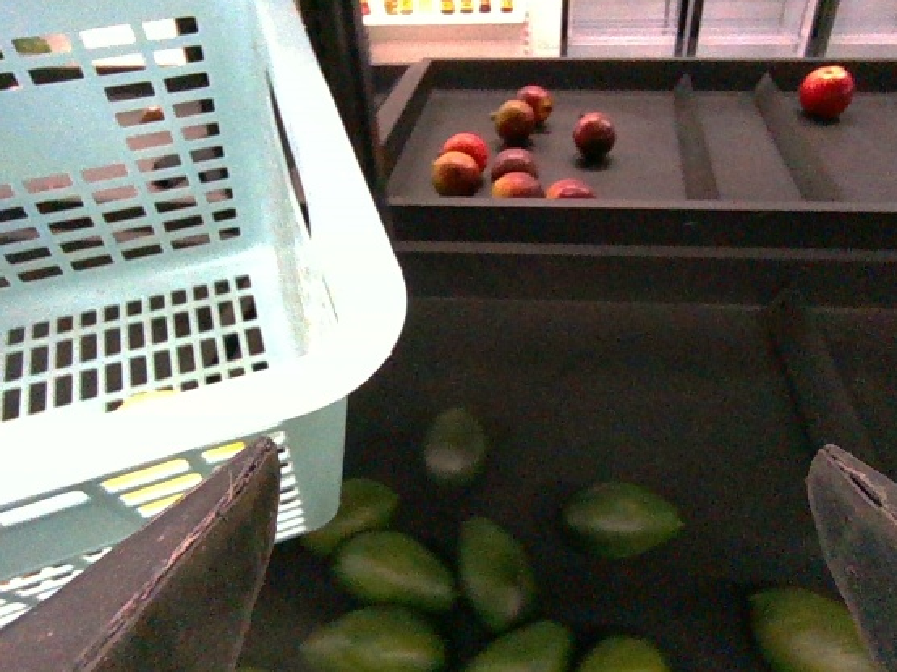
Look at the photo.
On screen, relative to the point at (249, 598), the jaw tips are higher.
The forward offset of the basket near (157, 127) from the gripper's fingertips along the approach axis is 0.281 m.
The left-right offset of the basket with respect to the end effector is 0.192 m left.
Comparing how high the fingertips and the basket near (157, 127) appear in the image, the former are lower.
